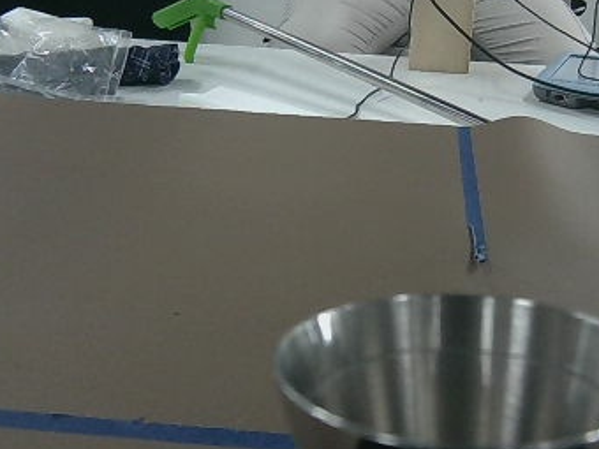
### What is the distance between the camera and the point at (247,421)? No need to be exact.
0.32 m

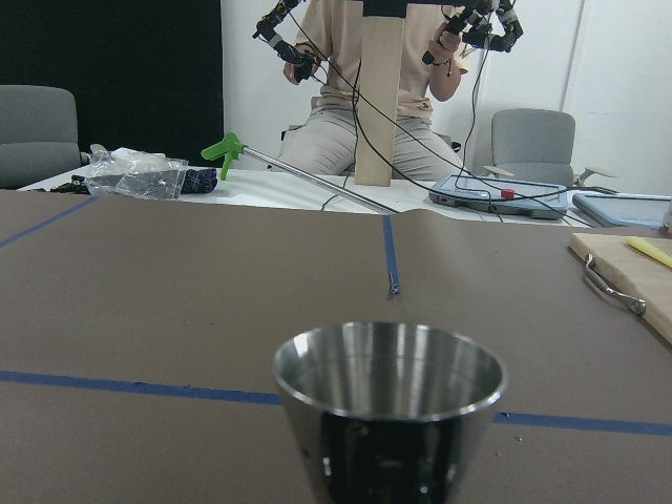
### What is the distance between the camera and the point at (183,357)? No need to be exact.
0.33 m

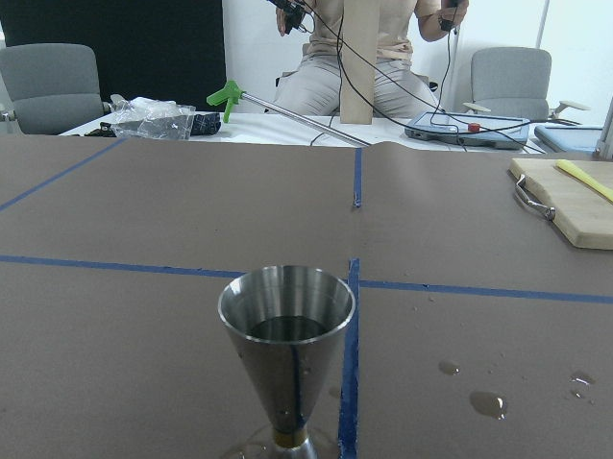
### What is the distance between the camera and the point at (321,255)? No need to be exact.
0.42 m

